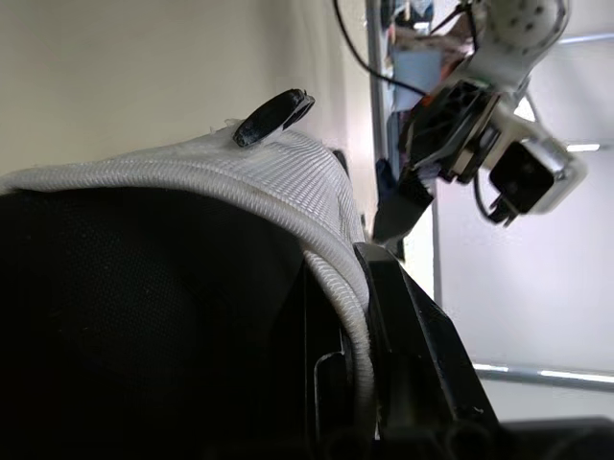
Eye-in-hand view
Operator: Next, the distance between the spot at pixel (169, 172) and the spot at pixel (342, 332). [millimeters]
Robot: Around 43 millimeters, point to point.
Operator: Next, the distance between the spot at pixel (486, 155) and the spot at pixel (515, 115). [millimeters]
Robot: Around 31 millimeters, point to point.
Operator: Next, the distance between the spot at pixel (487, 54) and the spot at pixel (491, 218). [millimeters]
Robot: Around 122 millimeters, point to point.
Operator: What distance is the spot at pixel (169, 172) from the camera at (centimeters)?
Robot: Somewhere near 7.1 centimeters.
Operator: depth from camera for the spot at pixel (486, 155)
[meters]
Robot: About 0.246 meters.
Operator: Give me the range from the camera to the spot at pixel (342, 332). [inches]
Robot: It's roughly 2.5 inches from the lens.
